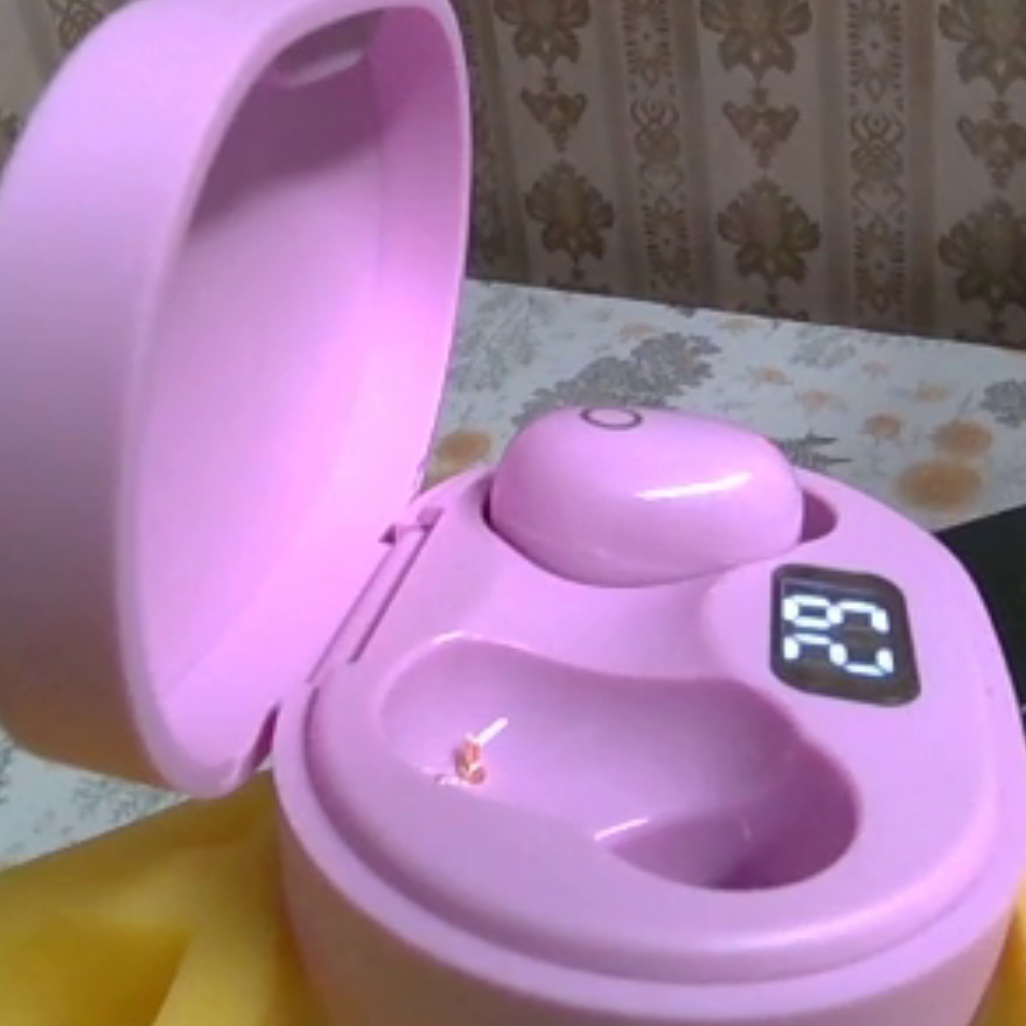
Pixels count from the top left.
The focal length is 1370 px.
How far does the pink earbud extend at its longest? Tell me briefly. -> Estimated 2.1 centimeters.
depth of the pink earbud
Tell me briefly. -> Around 8.7 centimeters.
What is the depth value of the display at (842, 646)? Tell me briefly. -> Maybe 7.9 centimeters.
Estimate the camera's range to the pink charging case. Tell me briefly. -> Estimated at 7.4 centimeters.
